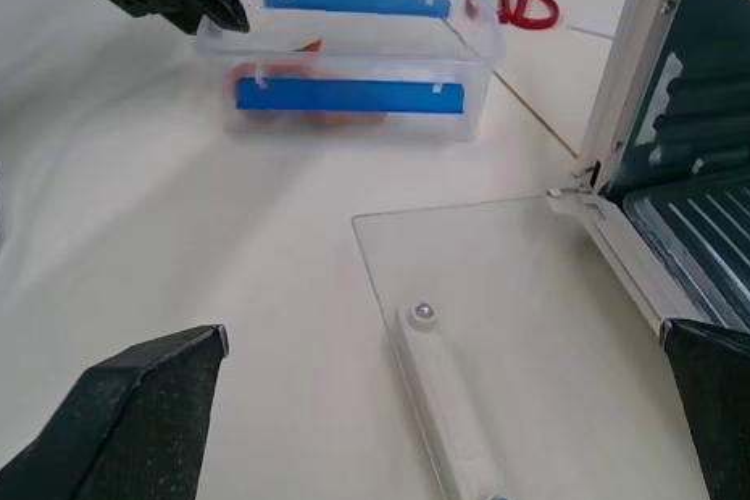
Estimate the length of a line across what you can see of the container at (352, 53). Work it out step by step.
Physical size ≈ 18.8 cm
Edge pixels: (196, 45), (494, 62)
Size in pixels = √((494 - 196)² + (62 - 45)²) = 298 px
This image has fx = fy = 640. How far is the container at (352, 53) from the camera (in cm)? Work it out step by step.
Distance from the camera = focal length × physical size / size in pixels = 640 × 18.8 / 298 = 40.4 cm
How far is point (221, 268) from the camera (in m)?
0.37
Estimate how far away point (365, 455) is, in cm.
28.9
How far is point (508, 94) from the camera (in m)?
0.51
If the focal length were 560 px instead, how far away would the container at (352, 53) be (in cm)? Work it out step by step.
Distance from the camera = focal length × physical size / size in pixels = 560 × 18.8 / 298 = 35.3 cm
